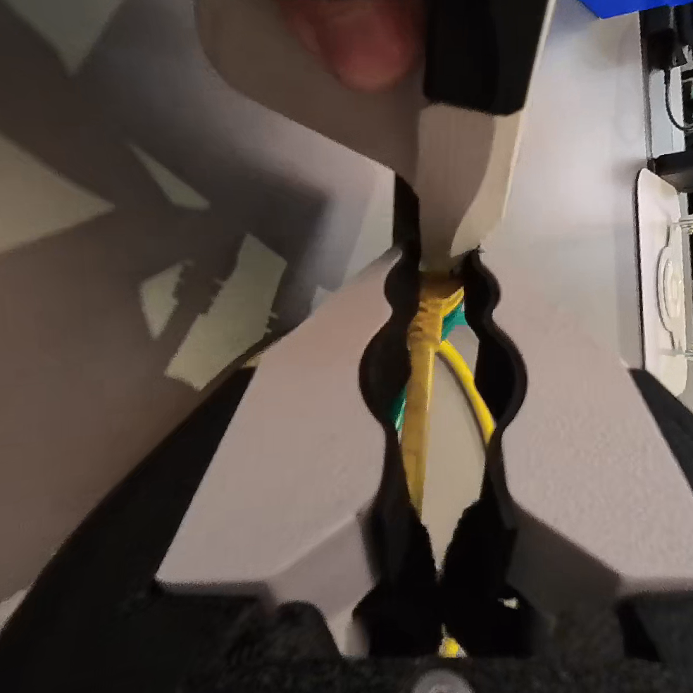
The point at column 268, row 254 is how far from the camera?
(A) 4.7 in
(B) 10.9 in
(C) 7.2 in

C

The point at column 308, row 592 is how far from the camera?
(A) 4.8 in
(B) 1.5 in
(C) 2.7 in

C

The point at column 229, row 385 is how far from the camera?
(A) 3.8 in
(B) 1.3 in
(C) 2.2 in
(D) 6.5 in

A

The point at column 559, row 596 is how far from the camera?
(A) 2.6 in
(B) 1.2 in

A

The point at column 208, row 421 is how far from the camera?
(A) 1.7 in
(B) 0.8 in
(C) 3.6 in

C

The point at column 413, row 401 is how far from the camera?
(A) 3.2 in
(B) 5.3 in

B

